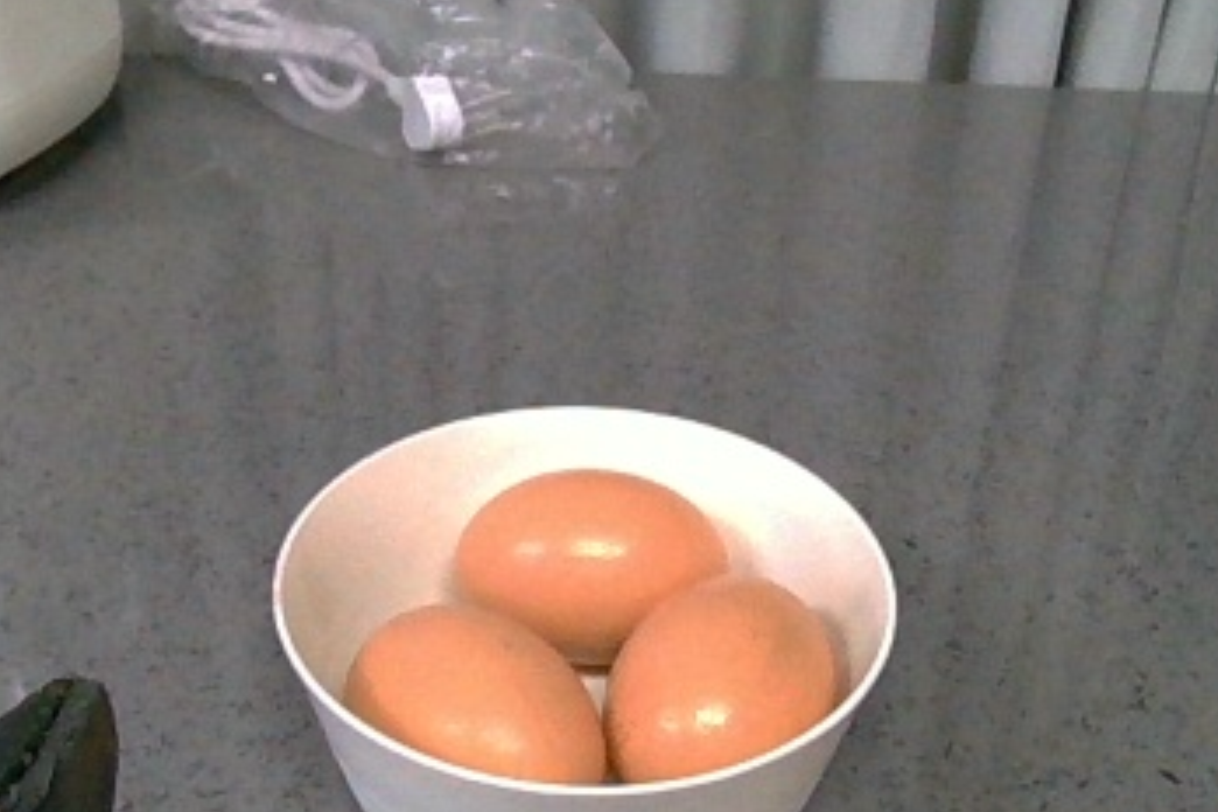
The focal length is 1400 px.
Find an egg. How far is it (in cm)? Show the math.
Location: (726, 673)
Opposite edges: (602, 720), (826, 631)
Size in the image = sqrt((826 - 602)**2 + (720 - 631)**2) = 241 px
Real size ~ 4.6 cm
Distance = focal length * real size / size in the image = 1400 * 4.6 / 241 = 26.7 cm
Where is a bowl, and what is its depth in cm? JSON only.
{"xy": [369, 551], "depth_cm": 29.4}
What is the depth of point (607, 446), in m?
0.31
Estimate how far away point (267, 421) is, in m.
0.41
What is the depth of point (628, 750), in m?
0.25
